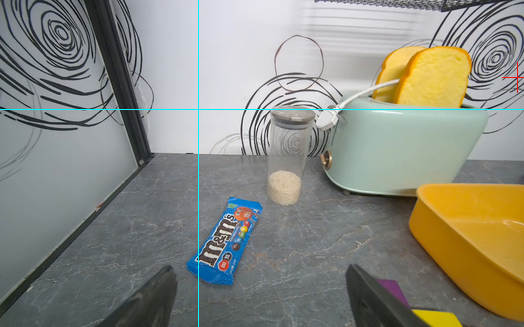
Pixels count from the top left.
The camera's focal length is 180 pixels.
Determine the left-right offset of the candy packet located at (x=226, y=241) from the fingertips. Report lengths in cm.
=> left: 4.8
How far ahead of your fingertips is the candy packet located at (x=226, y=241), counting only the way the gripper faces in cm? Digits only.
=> 11.9
